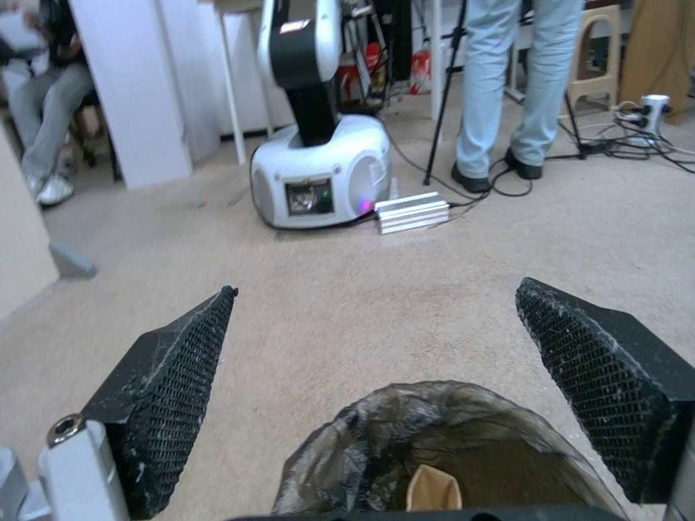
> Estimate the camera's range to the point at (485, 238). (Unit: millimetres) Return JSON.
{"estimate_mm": 1083}
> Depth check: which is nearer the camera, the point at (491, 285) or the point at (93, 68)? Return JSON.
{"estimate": "point at (491, 285)"}
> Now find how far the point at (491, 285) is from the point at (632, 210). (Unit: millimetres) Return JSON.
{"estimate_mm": 556}
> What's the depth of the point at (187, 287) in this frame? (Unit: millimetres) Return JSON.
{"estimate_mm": 1104}
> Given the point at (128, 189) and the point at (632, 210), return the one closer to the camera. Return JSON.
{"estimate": "point at (632, 210)"}
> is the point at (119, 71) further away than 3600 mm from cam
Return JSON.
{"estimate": false}
